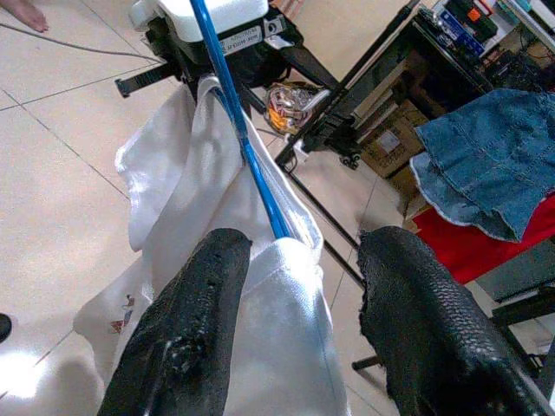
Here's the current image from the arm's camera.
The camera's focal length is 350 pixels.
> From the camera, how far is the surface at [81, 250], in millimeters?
Approximately 850 millimeters.
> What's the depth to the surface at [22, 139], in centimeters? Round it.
Approximately 93 centimeters.
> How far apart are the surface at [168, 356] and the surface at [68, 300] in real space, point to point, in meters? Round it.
Approximately 0.87 meters.
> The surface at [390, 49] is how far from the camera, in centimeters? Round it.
Approximately 129 centimeters.
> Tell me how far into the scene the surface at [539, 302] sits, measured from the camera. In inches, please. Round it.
Approximately 27 inches.
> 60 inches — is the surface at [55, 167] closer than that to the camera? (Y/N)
Y.
